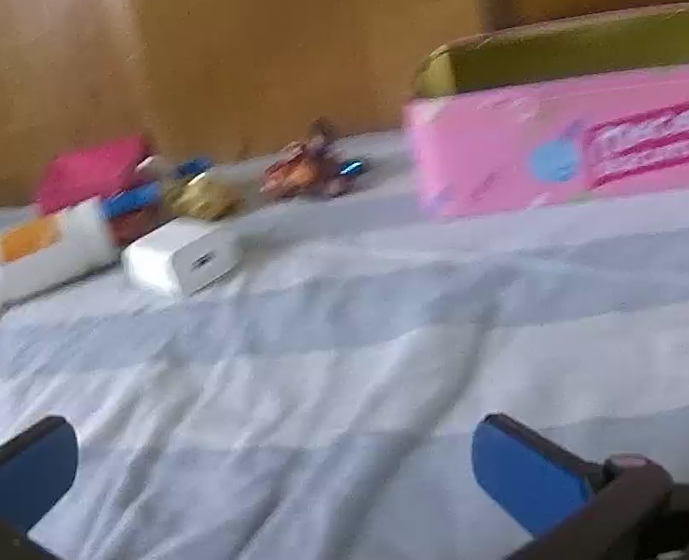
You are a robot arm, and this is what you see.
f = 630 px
Please verify whether the lens is less than 0.34 metres from the spot at pixel <269, 37>.
Answer:
no
I need the actual distance from the spot at pixel <415, 32> to the spot at pixel <269, 37>, not the on-screen one. [metres]
Answer:
0.150
What's the length of the vector from the spot at pixel <175, 216> to the spot at pixel <137, 27>? [metres]
Answer:
0.276
How far is the spot at pixel <538, 326> located from the spot at pixel <427, 540>? [metres]
Answer:
0.110
Depth difference? the spot at pixel <415, 32> vs. the spot at pixel <141, 277>. [metres]
Answer:
0.226
